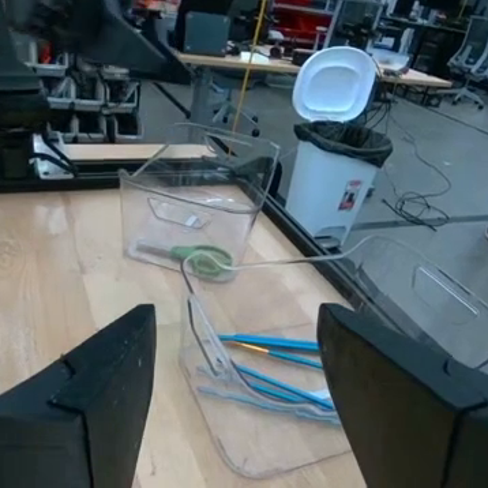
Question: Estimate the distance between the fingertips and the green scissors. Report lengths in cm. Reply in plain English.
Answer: The green scissors are 44.1 centimeters away.

